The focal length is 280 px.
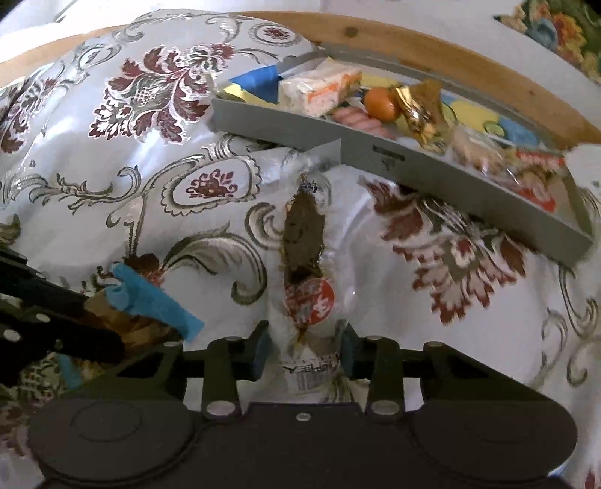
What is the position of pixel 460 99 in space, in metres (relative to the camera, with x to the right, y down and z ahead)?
(0.220, -0.224, 0.303)

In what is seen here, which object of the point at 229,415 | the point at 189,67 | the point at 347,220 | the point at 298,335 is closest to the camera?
the point at 229,415

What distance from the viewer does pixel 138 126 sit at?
0.761 ft

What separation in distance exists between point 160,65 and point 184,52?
0.035 meters

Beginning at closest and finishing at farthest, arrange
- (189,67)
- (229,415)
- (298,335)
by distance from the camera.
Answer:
(229,415) < (298,335) < (189,67)

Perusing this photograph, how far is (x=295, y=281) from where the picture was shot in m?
0.133

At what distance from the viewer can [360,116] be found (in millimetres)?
226

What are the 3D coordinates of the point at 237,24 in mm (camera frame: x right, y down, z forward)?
(-92, -329, 284)

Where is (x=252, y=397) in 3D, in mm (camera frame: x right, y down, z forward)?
(-25, 69, 127)

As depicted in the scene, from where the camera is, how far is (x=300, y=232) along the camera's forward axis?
0.140m

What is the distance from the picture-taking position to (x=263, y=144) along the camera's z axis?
0.242 m

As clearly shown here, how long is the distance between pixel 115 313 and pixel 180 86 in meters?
0.259

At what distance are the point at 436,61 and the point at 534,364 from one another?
15.39 inches

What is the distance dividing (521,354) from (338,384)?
12.4cm

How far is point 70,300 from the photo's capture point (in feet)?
0.393

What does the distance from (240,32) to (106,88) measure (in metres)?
0.192

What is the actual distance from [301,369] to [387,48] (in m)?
0.430

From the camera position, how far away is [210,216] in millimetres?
177

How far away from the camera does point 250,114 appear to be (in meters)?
0.215

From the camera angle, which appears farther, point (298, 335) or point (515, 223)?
point (515, 223)

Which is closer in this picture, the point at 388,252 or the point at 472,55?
the point at 388,252

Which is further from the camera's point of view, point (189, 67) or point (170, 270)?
point (189, 67)

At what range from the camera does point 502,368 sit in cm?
13.3
